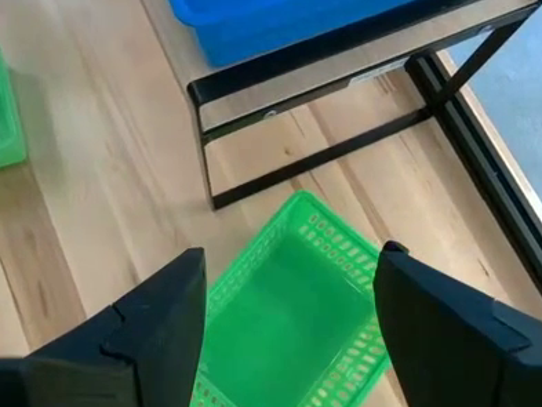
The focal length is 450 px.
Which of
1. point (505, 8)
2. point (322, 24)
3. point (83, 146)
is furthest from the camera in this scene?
point (83, 146)

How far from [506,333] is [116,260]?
306 mm

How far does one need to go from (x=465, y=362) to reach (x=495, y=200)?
337mm

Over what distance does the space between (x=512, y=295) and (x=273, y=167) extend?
21.3 centimetres

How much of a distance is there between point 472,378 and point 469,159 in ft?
1.12

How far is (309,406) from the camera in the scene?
1.039ft

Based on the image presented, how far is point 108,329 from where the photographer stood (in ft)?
0.21

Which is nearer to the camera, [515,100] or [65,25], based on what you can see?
[65,25]

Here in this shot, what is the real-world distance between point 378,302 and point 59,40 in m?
0.38

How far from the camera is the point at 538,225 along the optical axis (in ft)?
1.18

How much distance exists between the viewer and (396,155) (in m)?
0.38

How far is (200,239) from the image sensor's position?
34.4 centimetres

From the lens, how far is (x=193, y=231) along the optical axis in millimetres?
344

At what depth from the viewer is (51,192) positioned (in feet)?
1.11

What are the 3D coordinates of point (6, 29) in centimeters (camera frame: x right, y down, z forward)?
(-22.8, -14.9, 36.7)

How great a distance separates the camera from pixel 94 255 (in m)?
0.33

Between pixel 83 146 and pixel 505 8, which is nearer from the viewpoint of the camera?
pixel 505 8

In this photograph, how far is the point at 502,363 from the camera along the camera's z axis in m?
0.06

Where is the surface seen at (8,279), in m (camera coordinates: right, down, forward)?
(-0.192, 0.056, 0.319)

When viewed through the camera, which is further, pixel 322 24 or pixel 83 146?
pixel 83 146

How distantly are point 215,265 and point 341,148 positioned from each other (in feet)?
0.46

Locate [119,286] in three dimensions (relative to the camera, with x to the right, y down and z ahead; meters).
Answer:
(-0.112, 0.061, 0.328)

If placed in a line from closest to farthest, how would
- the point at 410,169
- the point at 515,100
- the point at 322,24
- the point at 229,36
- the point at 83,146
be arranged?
the point at 229,36, the point at 322,24, the point at 83,146, the point at 410,169, the point at 515,100
